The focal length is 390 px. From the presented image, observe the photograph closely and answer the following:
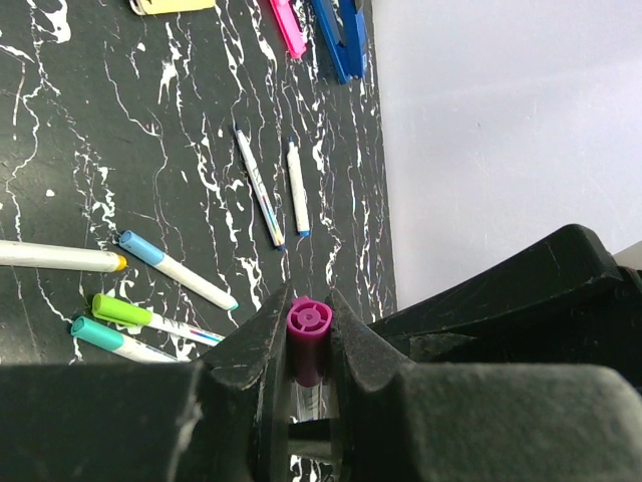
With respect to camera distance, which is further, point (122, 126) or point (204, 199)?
point (204, 199)

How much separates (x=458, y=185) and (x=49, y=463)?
72.4 cm

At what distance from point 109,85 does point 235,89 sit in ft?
0.419

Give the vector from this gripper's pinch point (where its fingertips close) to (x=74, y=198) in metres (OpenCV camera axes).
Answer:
(-0.144, -0.047, 0.089)

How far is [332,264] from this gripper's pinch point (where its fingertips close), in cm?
38.1

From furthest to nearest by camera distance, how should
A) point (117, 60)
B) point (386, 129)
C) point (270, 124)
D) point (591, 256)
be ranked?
point (386, 129) > point (270, 124) > point (117, 60) > point (591, 256)

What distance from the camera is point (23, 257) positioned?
209 millimetres

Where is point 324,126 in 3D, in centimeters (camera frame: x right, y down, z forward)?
(1.3, -15.2, 50.7)

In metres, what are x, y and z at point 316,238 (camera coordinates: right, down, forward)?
(0.003, -0.007, 0.493)

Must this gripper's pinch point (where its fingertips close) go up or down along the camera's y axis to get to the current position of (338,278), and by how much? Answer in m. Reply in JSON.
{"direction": "down", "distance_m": 0.029}

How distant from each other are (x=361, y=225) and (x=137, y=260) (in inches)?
15.34

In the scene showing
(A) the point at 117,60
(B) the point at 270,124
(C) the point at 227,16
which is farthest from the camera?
(B) the point at 270,124

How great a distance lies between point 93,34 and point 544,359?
0.992 ft

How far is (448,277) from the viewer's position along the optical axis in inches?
28.85

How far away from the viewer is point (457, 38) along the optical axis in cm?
63.9

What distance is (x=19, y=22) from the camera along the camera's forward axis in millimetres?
213

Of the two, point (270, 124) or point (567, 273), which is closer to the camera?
point (567, 273)

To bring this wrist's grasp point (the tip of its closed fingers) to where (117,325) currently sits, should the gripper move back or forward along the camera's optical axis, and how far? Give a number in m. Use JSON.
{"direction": "forward", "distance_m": 0.113}

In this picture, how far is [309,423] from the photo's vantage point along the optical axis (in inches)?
5.09

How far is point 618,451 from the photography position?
30 mm

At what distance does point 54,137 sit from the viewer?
22.8 cm

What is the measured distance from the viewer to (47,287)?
0.225m

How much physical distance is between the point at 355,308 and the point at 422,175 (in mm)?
285

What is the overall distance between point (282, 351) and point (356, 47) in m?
0.502

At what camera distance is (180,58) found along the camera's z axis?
0.307 metres

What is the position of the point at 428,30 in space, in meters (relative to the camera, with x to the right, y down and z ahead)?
(0.193, -0.358, 0.656)

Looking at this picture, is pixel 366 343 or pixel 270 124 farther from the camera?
pixel 270 124
